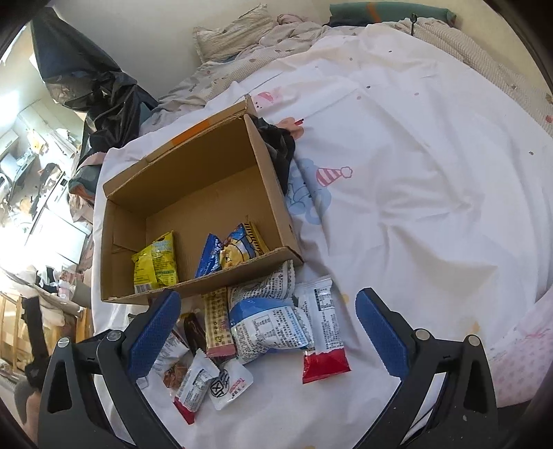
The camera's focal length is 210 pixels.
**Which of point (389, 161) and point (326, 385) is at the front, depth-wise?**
point (326, 385)

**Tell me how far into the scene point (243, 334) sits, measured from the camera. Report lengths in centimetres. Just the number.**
18.9

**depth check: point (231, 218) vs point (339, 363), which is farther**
point (231, 218)

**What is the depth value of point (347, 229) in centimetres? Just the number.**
23.4

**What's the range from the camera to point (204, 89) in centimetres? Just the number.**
78.0

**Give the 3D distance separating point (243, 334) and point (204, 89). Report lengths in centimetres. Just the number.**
98.1

